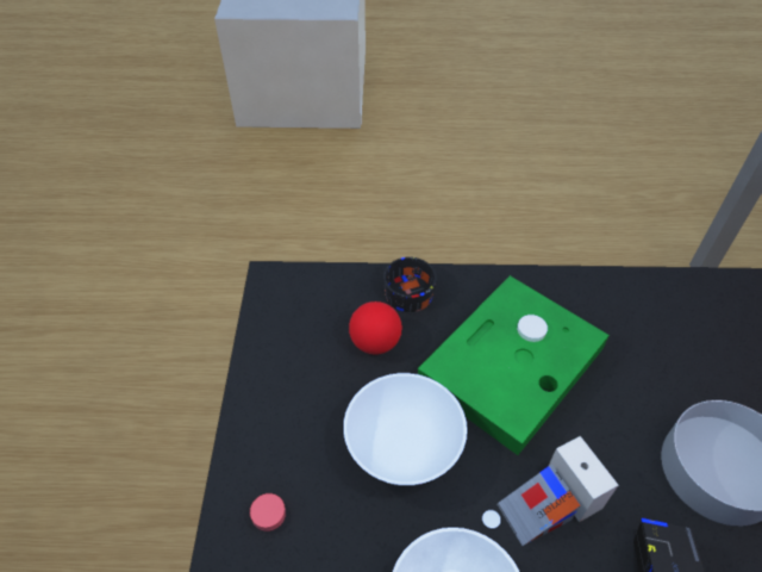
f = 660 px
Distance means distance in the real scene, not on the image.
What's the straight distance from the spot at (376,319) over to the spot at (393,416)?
Around 5 inches.
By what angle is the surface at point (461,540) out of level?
Around 62 degrees.
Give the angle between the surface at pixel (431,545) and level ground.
Around 60 degrees.
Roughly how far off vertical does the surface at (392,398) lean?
Around 40 degrees.
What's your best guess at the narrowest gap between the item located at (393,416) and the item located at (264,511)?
Around 4 inches.
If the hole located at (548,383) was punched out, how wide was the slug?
Around 1 inch.
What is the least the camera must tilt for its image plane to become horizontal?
Around 40 degrees.
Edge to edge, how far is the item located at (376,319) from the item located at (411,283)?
Around 1 inch.
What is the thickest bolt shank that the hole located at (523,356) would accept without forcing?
Around 1 inch.
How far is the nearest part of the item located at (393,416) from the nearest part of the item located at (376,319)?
Around 2 inches.
